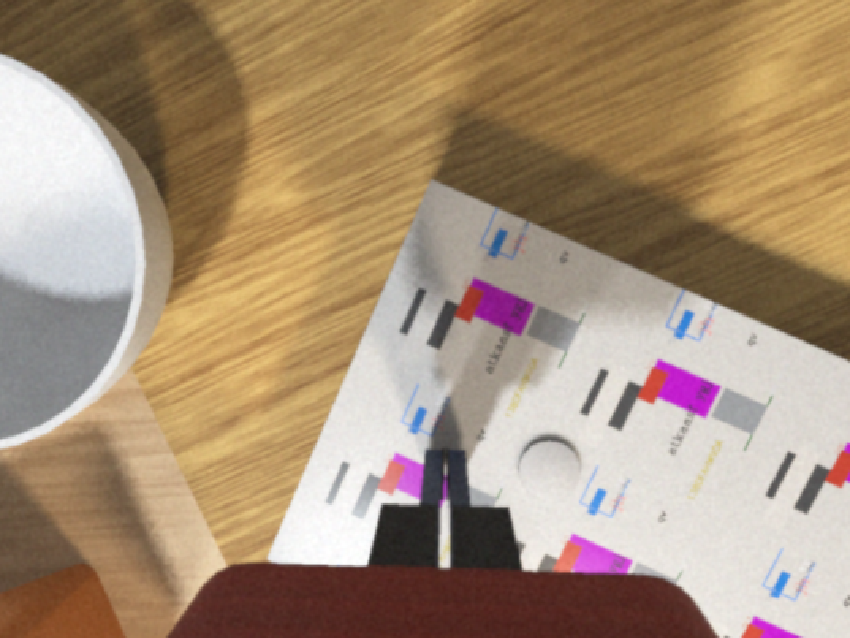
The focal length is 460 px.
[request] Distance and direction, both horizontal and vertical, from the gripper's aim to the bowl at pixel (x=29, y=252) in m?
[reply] left: 0.190 and up: 0.076
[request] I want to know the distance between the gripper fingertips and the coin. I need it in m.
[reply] 0.039
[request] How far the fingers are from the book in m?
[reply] 0.078
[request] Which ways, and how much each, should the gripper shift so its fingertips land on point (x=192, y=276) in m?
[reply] left: 0.116, up: 0.065 and forward: 0.038
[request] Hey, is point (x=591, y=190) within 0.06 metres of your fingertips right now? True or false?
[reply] False
